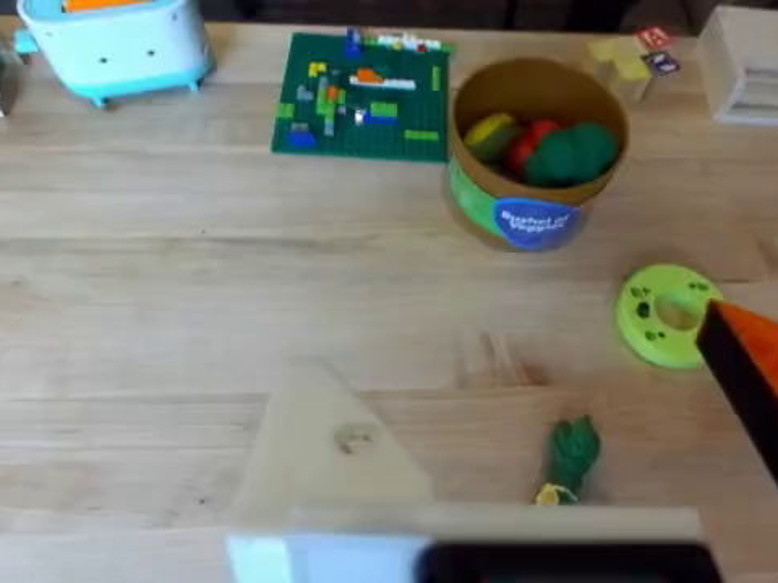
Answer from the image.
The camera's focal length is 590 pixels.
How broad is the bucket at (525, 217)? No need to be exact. 13 cm wide.
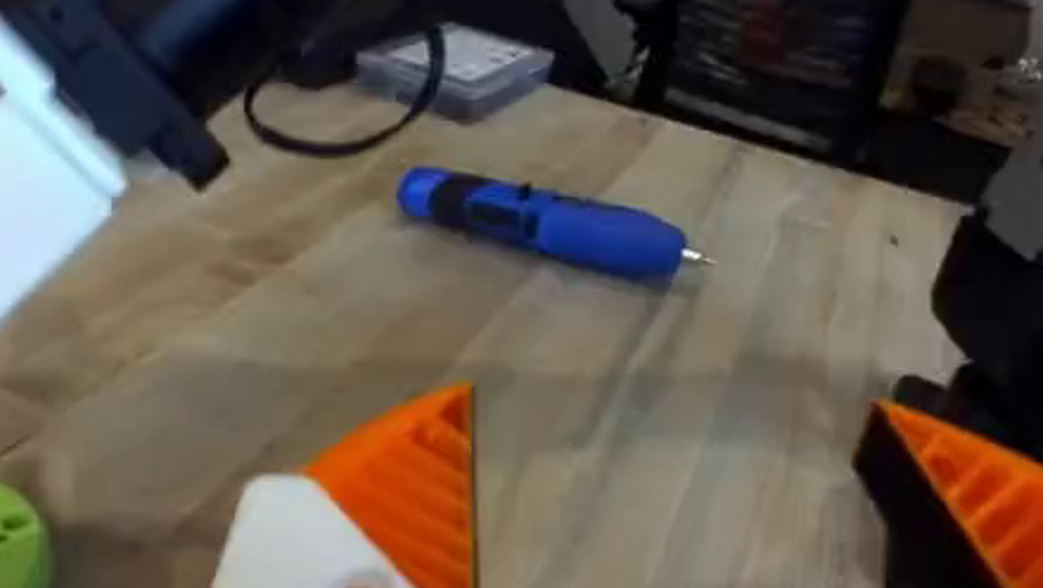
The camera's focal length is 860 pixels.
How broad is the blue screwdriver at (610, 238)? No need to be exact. 4 cm wide.
